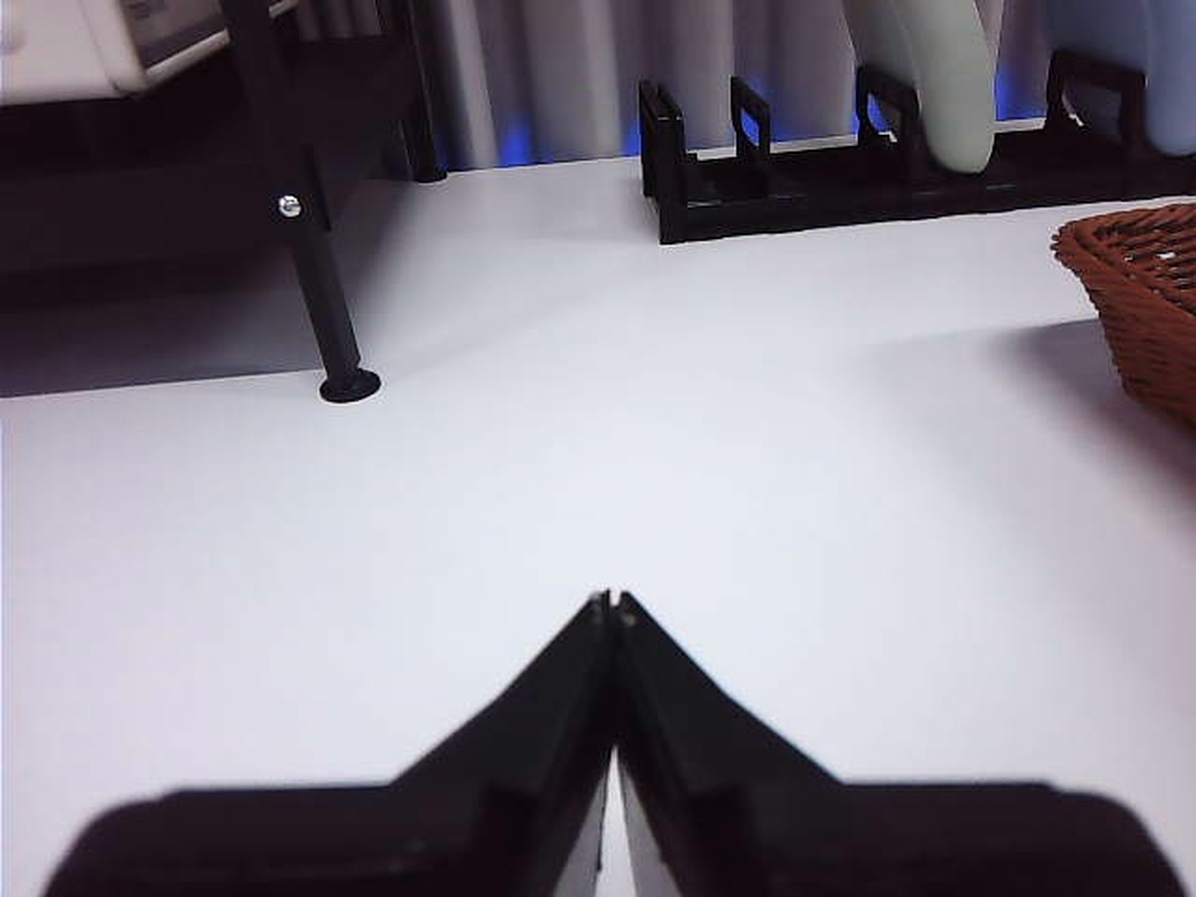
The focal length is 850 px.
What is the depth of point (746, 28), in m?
0.719
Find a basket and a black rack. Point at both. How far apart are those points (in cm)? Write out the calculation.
Basket: pixel (1148, 341), depth ≈ 32.6 cm
Black rack: pixel (879, 178), depth ≈ 57.7 cm
Offset in the image plane ≈ 14.4 cm
Depth offset = 57.7 − 32.6 = 25.1 cm
Distance = √(offset in the image plane² + depth offset²) = √(14.4² + 25.1²) = 28.9 cm
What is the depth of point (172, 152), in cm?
35.7
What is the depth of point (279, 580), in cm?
30.4
